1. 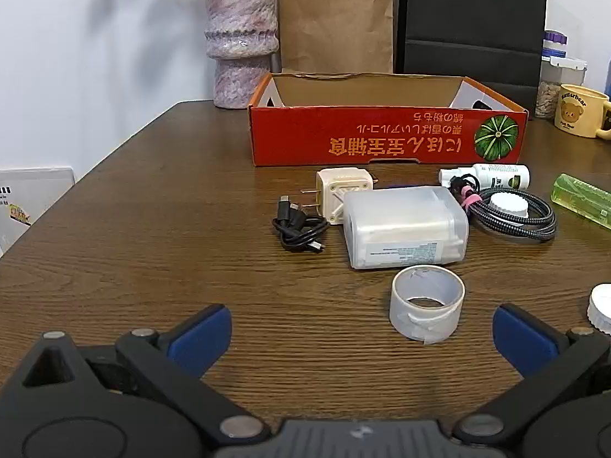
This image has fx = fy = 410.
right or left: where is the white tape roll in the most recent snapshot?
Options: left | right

right

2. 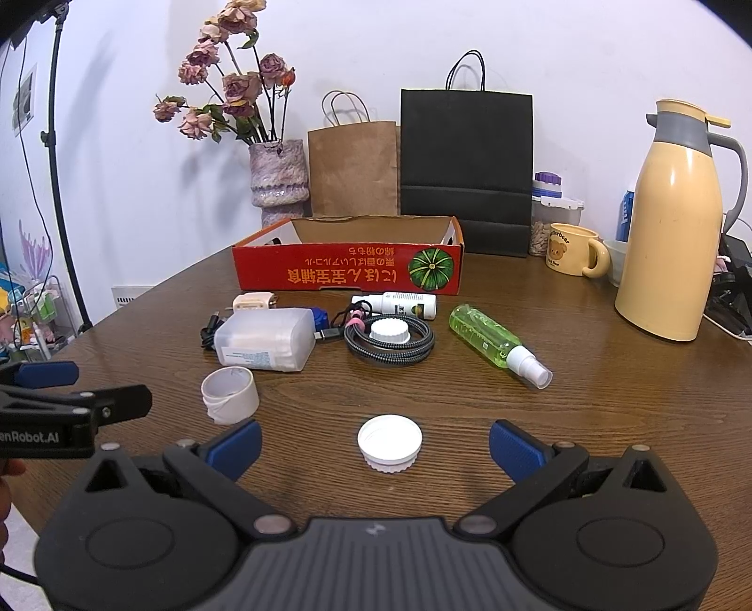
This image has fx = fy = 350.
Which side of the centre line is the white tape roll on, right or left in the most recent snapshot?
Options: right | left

left

